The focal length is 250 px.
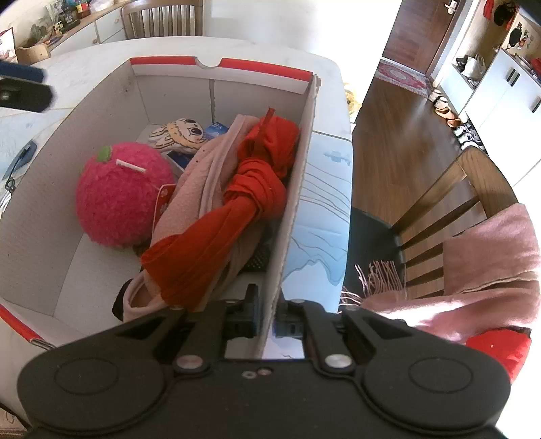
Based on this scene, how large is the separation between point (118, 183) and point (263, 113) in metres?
0.168

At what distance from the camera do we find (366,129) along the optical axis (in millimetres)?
1482

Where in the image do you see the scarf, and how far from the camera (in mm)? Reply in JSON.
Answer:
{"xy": [237, 209], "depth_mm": 163}

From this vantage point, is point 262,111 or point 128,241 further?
point 262,111

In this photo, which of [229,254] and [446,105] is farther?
[446,105]

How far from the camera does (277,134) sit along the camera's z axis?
0.653 ft

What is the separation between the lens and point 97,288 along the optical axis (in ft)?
0.663

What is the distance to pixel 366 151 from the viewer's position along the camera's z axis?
4.547ft

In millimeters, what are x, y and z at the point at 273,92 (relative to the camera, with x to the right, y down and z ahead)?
(8, -140, 227)

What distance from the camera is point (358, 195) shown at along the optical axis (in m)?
1.222

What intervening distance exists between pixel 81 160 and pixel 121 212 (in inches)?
4.12

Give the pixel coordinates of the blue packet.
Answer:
(216, 130)

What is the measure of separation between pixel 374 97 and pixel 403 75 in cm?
86.4

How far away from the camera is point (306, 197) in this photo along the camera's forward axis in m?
0.268

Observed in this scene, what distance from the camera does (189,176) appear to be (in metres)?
0.190

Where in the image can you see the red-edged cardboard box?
(298, 189)

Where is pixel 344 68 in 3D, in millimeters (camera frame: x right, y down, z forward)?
(396, -829, 1041)

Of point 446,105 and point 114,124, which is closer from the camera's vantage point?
point 114,124

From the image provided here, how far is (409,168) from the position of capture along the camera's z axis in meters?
1.366

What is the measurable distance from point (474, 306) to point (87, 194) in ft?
1.689
